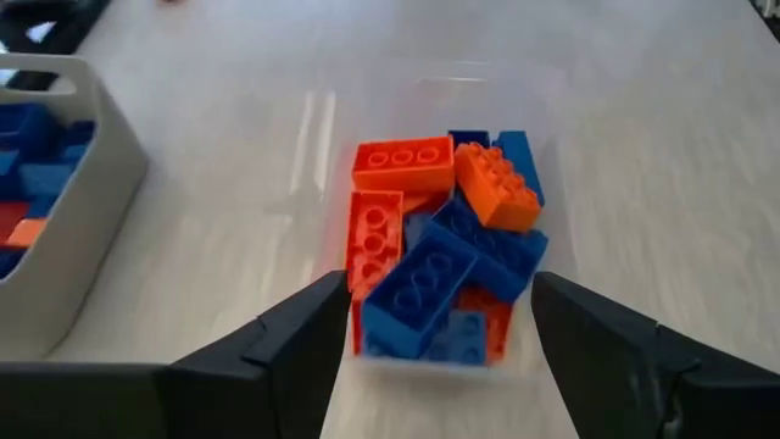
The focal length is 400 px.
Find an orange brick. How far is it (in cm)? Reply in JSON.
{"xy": [505, 203], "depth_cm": 22.3}
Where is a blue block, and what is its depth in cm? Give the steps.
Position in the image: (407, 304)
Endpoints: (388, 275), (446, 313)
Apparent size = sqrt((446 - 388)^2 + (313 - 275)^2) = 69 px
True size: about 3.4 cm
Distance from the camera = focal length * true size / apparent size = 400 * 3.4 / 69 = 19.7 cm
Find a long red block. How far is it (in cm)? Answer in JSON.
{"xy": [374, 237], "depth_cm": 22.6}
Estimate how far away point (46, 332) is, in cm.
23.8
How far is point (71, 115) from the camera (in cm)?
30.3
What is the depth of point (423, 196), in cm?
25.4
